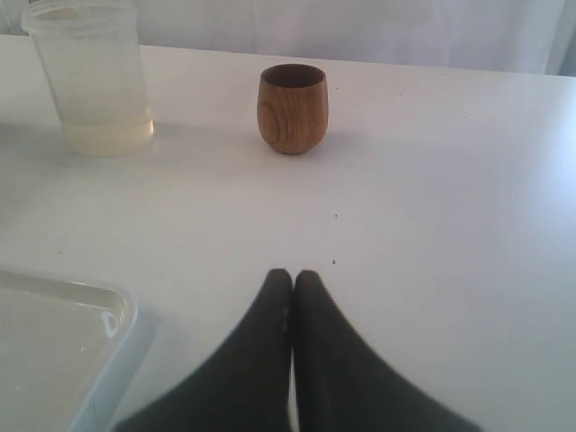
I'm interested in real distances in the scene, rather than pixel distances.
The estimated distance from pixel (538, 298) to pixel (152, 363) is 281 mm.
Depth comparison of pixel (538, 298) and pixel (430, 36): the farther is pixel (430, 36).
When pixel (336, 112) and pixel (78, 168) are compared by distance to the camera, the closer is pixel (78, 168).
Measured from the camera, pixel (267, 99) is 470 mm away.
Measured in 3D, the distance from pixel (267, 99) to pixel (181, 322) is 251 mm.
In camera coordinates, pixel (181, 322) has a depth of 326 mm.
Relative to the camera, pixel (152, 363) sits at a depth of 304 mm.
